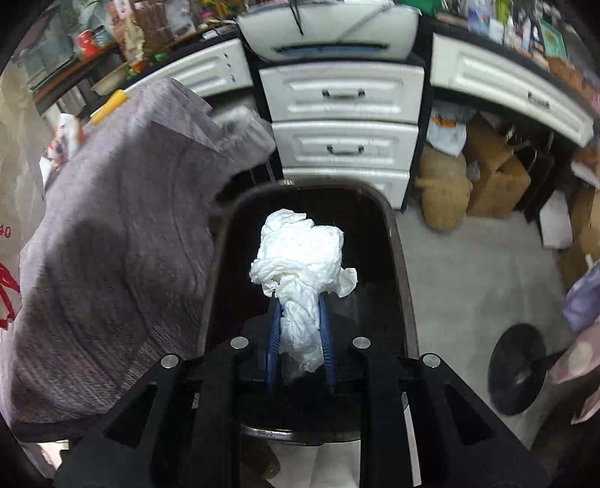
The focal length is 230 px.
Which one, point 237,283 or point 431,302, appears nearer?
point 237,283

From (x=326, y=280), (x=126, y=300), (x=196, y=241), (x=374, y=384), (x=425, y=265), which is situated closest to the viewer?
(x=374, y=384)

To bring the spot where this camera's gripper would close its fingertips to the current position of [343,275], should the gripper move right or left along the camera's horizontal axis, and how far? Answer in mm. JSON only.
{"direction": "right", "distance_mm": 28}

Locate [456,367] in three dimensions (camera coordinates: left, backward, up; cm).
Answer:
(-51.3, -54.9, -40.9)

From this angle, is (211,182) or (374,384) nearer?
(374,384)

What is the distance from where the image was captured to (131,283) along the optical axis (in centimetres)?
15.8

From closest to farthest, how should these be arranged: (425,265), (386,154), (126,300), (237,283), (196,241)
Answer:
(126,300), (196,241), (237,283), (386,154), (425,265)

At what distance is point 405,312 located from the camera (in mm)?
193

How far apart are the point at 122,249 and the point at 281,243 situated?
0.13 m

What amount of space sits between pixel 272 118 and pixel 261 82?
0.12 metres

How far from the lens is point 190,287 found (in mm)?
222

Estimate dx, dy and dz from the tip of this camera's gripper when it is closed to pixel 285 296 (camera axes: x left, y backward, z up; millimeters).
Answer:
(9, 14, 9)

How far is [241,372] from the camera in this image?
65 mm

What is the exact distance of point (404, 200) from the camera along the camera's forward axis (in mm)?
793

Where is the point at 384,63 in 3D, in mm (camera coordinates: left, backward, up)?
(-204, -411, 440)

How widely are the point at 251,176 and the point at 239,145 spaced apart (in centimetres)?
25.1

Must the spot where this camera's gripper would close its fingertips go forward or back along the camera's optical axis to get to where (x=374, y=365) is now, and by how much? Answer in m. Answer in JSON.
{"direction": "back", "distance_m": 0.065}

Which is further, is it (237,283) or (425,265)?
(425,265)

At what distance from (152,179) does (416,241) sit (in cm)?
86.3

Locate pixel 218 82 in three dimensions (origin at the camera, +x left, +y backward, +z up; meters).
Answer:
(0.236, -0.510, 0.456)

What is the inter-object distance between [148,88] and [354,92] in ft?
1.60

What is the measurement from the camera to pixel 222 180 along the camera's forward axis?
0.28 meters

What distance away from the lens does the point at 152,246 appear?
170 mm

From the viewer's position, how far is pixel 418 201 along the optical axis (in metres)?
0.88

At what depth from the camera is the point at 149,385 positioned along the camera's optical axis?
0.05m

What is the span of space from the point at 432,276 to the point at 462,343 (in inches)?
10.69

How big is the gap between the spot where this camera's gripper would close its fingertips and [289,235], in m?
0.04
